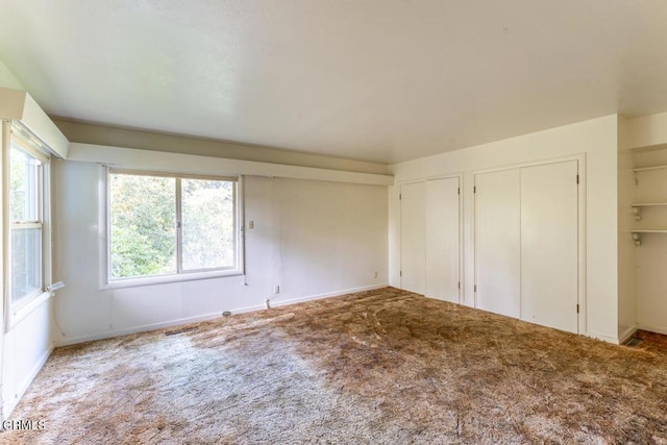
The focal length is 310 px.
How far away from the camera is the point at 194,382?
241 centimetres

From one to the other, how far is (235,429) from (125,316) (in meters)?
2.42

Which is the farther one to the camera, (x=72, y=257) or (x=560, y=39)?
(x=72, y=257)

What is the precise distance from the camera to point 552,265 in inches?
140

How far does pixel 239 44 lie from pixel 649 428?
3346 mm

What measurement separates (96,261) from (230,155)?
1.97 meters

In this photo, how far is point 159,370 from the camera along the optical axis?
262 cm

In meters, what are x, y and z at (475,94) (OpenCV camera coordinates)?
(1.19, -1.07, 2.58)

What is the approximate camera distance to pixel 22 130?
2275 mm

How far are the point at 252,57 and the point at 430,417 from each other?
2.57 meters

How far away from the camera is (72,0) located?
1476mm

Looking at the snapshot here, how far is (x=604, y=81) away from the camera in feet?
7.72

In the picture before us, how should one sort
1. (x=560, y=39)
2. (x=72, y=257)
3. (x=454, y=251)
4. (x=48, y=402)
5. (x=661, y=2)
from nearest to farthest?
(x=661, y=2), (x=560, y=39), (x=48, y=402), (x=72, y=257), (x=454, y=251)

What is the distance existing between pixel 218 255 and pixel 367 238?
2546mm

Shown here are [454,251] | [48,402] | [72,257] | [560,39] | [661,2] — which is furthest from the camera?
[454,251]

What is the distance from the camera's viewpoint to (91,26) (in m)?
1.69

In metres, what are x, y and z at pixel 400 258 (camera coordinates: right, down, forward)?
(1.21, 0.66, 5.56)

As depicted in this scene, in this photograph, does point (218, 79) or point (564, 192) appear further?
point (564, 192)

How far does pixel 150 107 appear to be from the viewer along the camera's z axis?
2.92m

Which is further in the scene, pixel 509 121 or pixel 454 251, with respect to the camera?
pixel 454 251

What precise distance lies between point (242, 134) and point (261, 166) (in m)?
0.55

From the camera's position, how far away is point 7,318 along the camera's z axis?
2027 mm

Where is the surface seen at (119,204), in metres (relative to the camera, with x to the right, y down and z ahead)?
(-2.48, -0.20, 3.56)
